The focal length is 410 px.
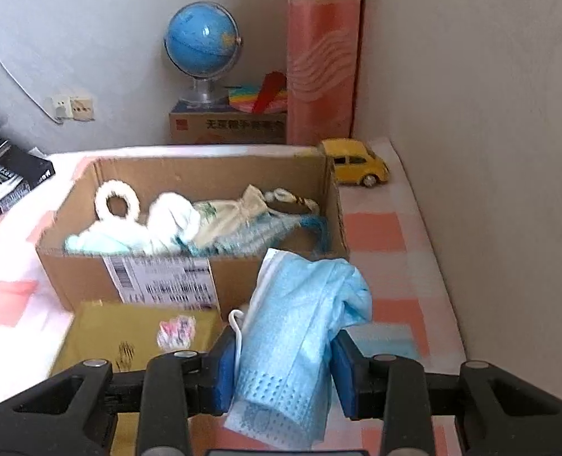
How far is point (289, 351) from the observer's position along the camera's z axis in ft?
0.396

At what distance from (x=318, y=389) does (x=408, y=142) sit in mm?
428

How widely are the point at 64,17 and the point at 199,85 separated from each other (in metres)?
0.561

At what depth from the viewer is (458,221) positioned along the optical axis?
0.329 m

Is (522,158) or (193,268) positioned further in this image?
(193,268)

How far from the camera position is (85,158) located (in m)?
0.523

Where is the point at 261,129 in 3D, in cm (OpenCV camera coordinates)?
(-5.4, -26.5, 110.6)

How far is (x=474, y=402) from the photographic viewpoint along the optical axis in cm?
7.0

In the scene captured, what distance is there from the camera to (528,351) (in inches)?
8.08

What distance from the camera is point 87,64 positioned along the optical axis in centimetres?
123.4

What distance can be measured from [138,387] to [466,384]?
0.232 ft

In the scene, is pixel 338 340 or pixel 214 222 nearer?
pixel 338 340

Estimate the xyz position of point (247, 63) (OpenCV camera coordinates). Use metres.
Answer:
(-0.106, -0.521, 1.245)

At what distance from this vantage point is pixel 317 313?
132 millimetres

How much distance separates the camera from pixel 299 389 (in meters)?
0.115

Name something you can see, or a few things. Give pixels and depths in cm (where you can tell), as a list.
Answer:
- cream fluffy ring [117,202]
- globe [202,46]: 101.7 cm
- cardboard box [78,238]: 31.0 cm
- yellow toy car [355,163]: 45.2 cm
- gold tissue pack [123,339]: 22.6 cm

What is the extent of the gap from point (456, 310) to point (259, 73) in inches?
44.22

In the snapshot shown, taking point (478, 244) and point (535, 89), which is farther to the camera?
point (478, 244)
